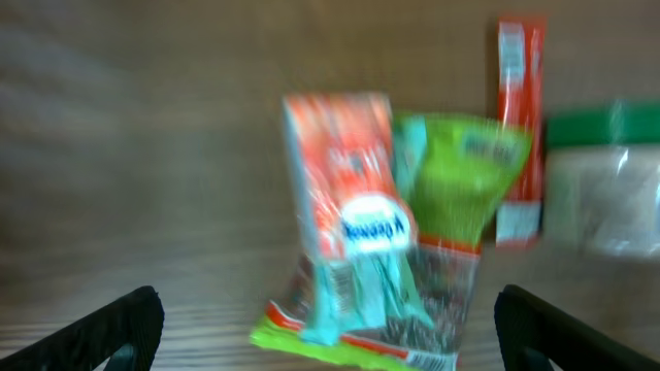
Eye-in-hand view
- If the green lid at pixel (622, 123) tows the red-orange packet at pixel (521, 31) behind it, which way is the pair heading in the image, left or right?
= right
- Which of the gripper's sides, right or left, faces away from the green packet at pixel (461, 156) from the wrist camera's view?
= left
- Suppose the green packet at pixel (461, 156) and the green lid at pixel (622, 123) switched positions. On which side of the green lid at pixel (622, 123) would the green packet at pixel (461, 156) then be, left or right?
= right
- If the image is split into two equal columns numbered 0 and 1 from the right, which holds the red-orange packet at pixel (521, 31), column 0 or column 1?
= column 0
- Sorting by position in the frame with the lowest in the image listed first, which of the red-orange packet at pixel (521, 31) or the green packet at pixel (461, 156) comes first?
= the green packet
